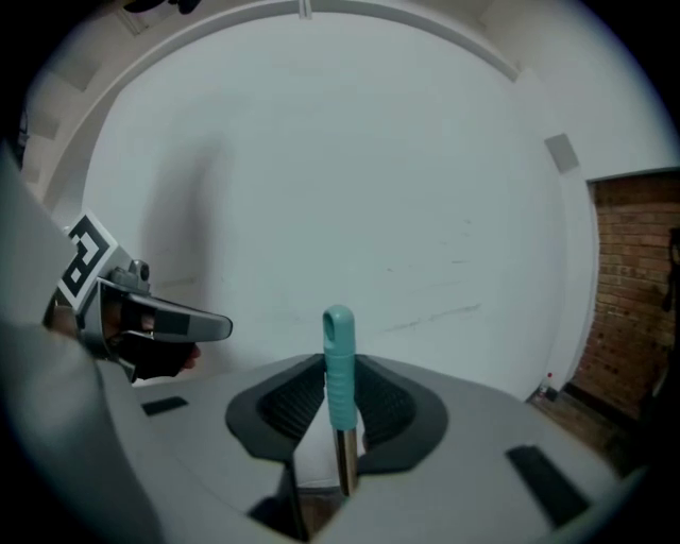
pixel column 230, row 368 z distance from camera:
27.9 cm
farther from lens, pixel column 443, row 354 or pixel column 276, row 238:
pixel column 443, row 354
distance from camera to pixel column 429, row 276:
30.3 cm
